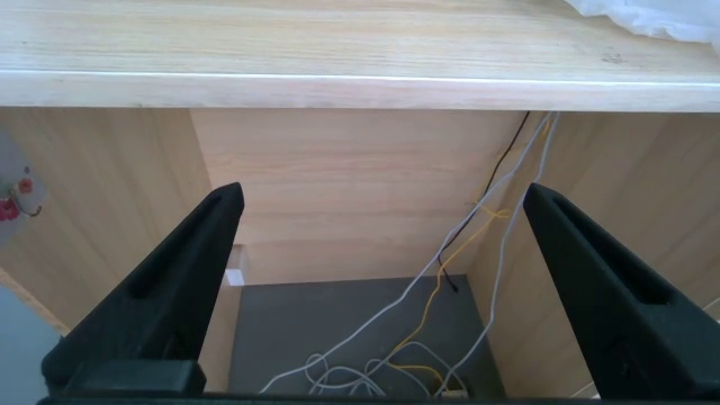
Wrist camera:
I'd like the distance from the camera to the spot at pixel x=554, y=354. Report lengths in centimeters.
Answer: ~82.4 cm
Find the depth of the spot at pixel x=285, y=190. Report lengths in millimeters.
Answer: ~884 mm
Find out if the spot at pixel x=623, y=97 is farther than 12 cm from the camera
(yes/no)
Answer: Yes
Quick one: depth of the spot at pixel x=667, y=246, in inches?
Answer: ~22.1 in
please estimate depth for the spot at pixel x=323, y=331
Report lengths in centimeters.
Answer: ~107.2 cm
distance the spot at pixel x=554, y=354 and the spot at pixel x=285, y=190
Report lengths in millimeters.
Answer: ~693 mm
